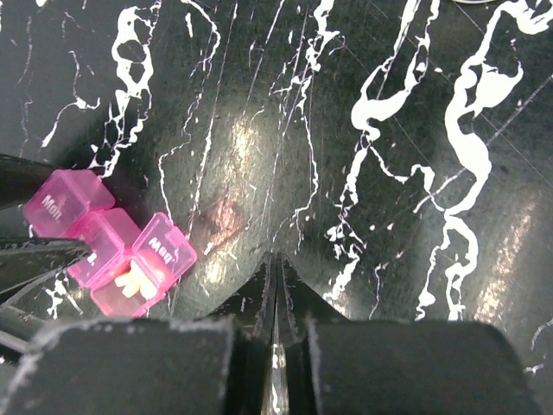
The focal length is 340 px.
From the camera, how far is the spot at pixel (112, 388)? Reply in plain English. The spot at pixel (112, 388) has a depth from the camera of 0.033m.
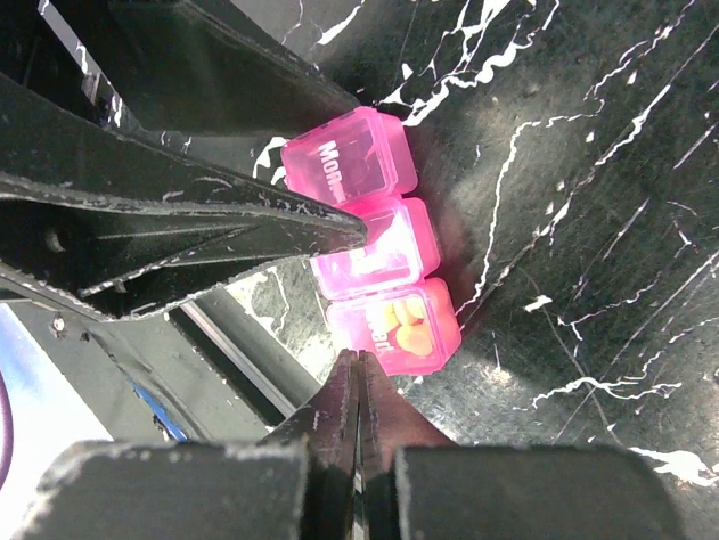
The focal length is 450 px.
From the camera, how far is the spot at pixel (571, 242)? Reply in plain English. The spot at pixel (571, 242) has a depth from the camera of 0.133m.
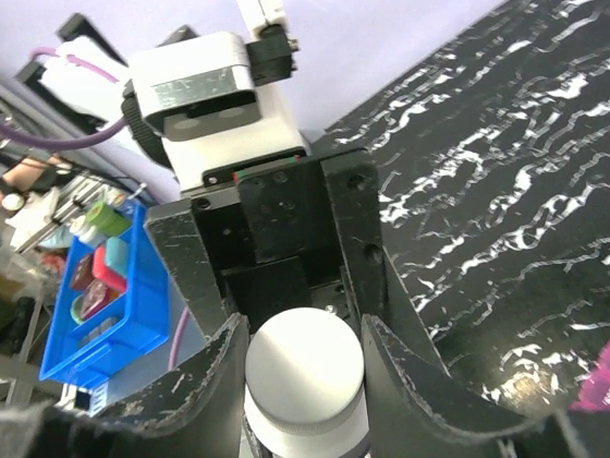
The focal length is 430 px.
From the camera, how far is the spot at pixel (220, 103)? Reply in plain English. The spot at pixel (220, 103) has a depth from the camera of 0.162m.
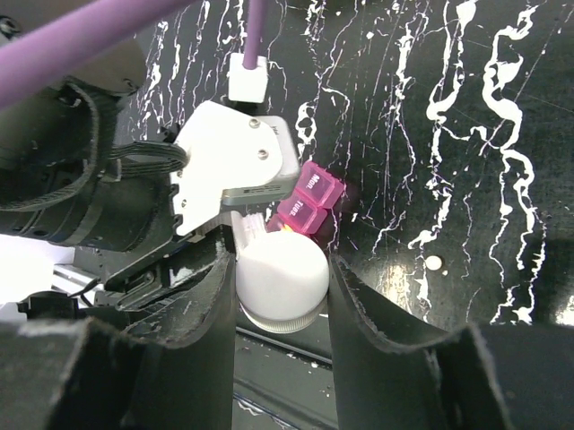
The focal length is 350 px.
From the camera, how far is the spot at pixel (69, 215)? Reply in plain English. The spot at pixel (69, 215) has a depth from the camera of 0.170m.
